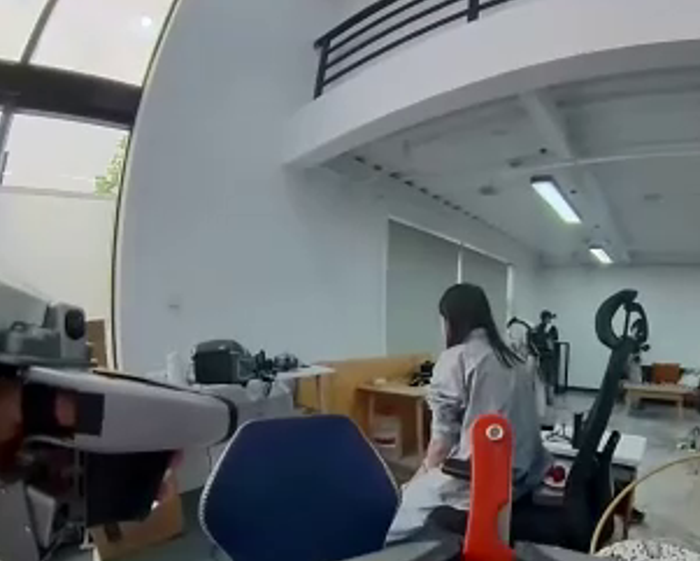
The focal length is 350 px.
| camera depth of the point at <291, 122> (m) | 3.13 |
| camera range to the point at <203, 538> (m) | 1.58 |
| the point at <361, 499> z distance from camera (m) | 0.74 |
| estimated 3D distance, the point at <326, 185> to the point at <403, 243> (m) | 1.08 |
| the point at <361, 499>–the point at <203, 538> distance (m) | 1.40 |
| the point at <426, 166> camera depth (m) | 3.53 |
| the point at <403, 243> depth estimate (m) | 3.99 |
